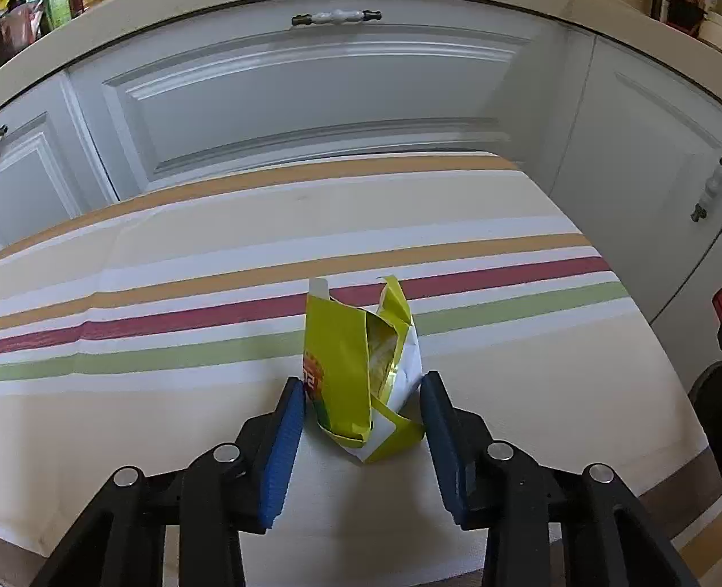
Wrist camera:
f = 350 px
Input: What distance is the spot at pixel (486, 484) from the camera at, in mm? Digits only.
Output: 70
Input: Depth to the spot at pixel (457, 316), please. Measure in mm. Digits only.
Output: 146
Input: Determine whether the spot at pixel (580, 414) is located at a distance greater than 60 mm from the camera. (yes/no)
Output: Yes
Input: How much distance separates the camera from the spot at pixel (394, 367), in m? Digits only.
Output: 0.110
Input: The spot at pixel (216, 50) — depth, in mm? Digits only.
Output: 352
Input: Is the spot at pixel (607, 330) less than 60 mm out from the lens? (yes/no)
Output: No
